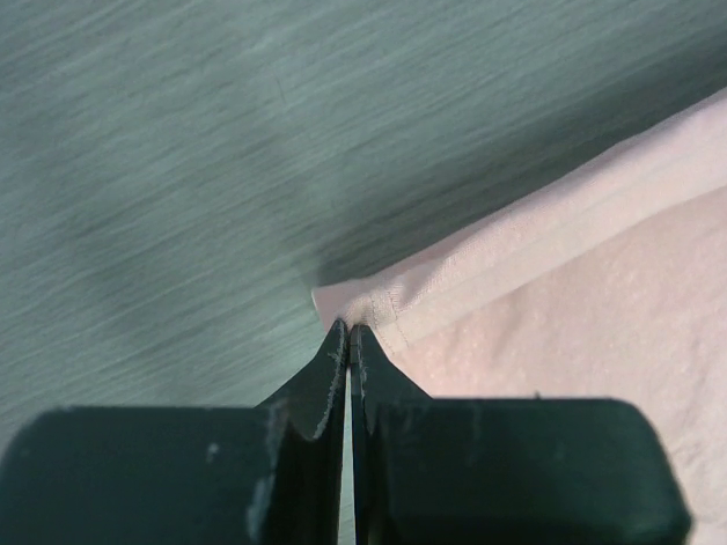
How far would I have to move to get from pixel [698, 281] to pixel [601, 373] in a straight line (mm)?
Estimated: 80 millimeters.
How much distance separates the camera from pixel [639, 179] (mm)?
About 242 millimeters.
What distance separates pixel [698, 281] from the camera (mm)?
Roughly 274 millimeters.
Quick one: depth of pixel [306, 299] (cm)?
It's about 27.1 centimeters away.
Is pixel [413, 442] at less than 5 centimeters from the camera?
Yes.
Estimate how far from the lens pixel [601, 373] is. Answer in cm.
Maybe 28.0 centimeters.
